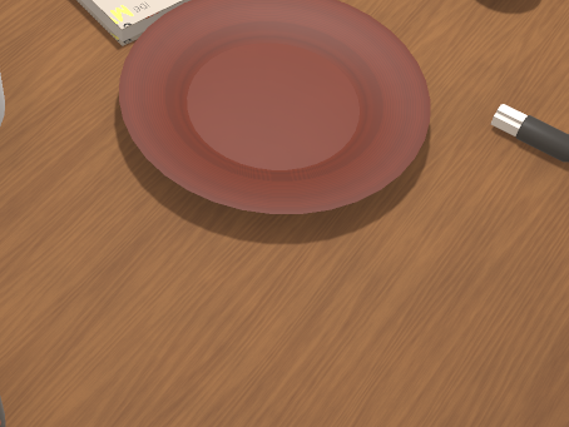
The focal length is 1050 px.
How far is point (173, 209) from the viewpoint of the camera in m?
0.521

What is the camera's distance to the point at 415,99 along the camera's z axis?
0.563m

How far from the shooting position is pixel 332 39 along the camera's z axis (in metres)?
0.591

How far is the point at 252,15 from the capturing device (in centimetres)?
59.5

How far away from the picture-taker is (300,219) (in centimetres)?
52.4

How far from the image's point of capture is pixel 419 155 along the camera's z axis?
55.7 cm

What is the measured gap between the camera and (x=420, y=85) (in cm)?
56.8

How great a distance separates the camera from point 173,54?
1.874 feet

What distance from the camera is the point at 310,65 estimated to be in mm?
584

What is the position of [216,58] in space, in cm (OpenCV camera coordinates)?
(-3.8, -8.7, 58.2)
